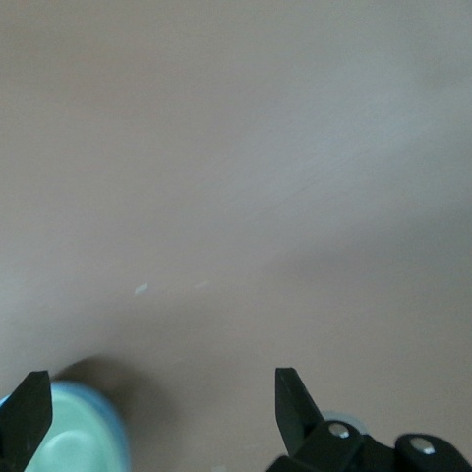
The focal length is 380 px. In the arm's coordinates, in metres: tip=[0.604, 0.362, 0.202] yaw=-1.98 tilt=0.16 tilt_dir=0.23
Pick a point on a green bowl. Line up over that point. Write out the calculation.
Green bowl: at (75, 446)
Where the gripper would land: (196, 304)
Error right in the picture ≈ -0.105 m
Error up in the picture ≈ -0.118 m
Picture right, in the arm's axes = (cos(yaw), sin(yaw)) = (cos(-1.98), sin(-1.98)) = (-0.398, -0.917)
Picture up, in the arm's axes = (-sin(yaw), cos(yaw)) = (0.917, -0.398)
Move = error right × picture right + error up × picture up = -0.105 × (-0.398, -0.917) + (-0.118) × (0.917, -0.398) = (-0.066, 0.143) m
Goal = tip + move = (0.604, 0.362) + (-0.066, 0.143) = (0.538, 0.505) m
Distance to move = √((-0.066)² + 0.143²) = 0.157 m
Lined up before moving (within 0.02 m)? 0.157 ≥ 0.02, so no
